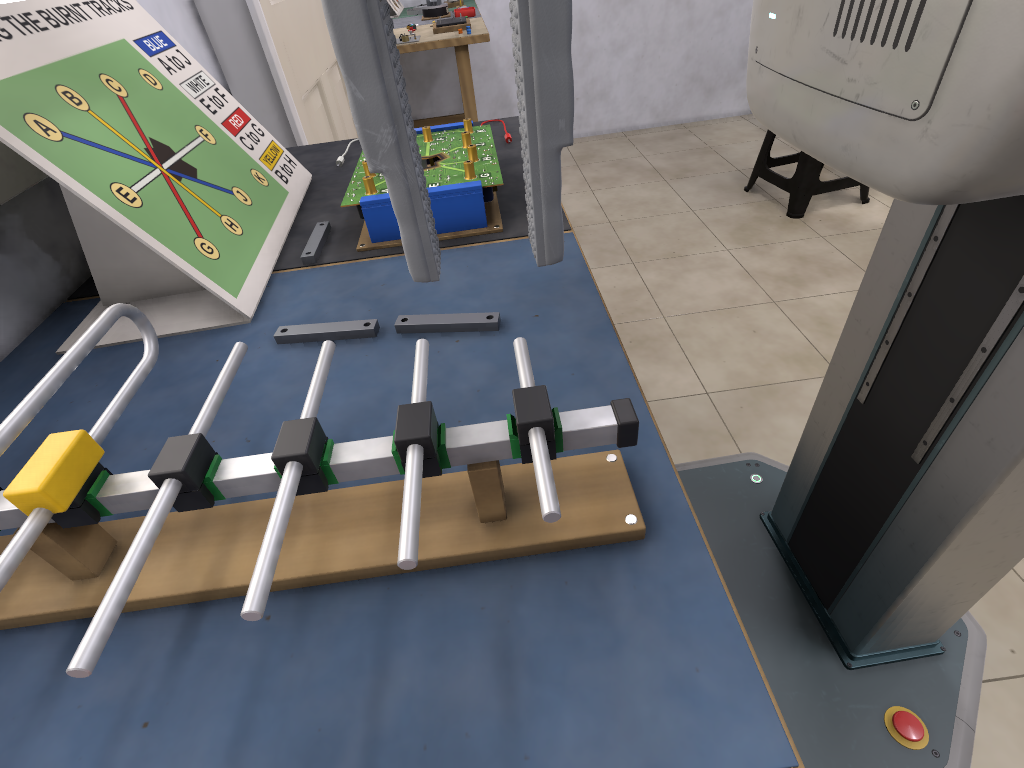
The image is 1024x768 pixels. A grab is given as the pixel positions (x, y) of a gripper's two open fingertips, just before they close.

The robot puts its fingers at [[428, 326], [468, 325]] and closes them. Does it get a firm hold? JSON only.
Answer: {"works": false, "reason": "too_narrow"}

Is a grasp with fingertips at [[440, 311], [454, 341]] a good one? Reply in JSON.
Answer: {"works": true}

